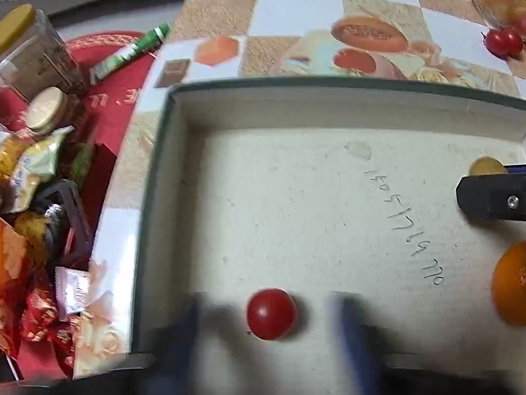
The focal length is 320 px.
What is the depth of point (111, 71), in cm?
44.9
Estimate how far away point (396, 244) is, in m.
0.14
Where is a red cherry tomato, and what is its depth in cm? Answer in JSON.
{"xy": [270, 311], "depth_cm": 11.5}
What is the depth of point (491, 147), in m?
0.15
